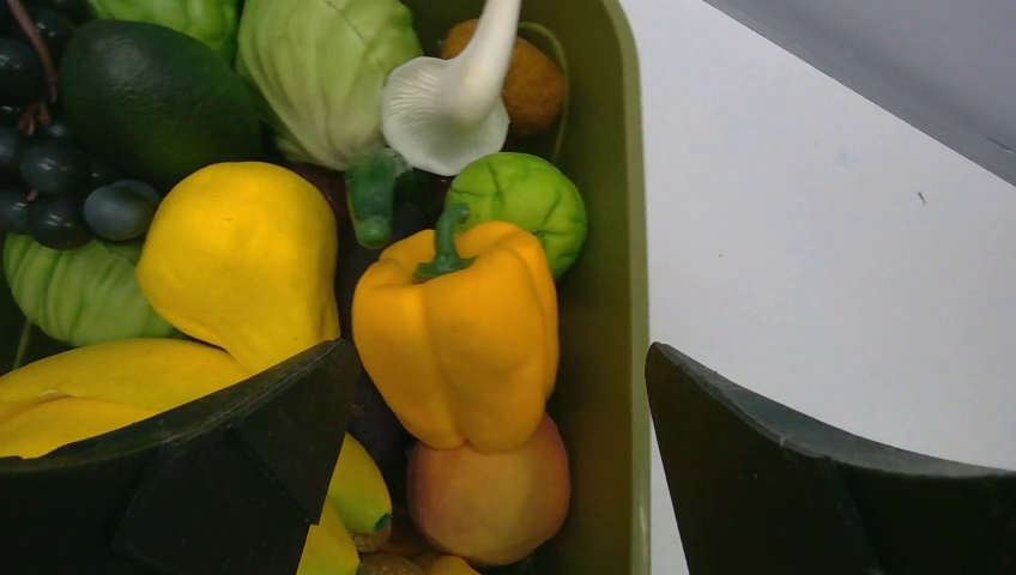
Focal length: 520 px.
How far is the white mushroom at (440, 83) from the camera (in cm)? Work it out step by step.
Physical size: about 4.9 cm
Edges: (389, 78), (501, 90)
Size in pixels = sqrt((501 - 389)^2 + (90 - 78)^2) = 113 px
Distance = focal length * physical size / size in pixels = 520 * 4.9 / 113 = 22.5 cm
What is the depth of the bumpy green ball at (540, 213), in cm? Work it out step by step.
Physical size: about 6.3 cm
Edges: (459, 173), (586, 236)
Size in pixels = sqrt((586 - 459)^2 + (236 - 173)^2) = 142 px
Distance = focal length * physical size / size in pixels = 520 * 6.3 / 142 = 23.1 cm
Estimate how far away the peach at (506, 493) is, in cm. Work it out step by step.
Physical size: about 6.8 cm
Edges: (411, 515), (569, 480)
Size in pixels = sqrt((569 - 411)^2 + (515 - 480)^2) = 162 px
Distance = focal length * physical size / size in pixels = 520 * 6.8 / 162 = 21.8 cm
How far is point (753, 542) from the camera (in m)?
0.080
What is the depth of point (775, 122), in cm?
45.7
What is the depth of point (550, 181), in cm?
22.5
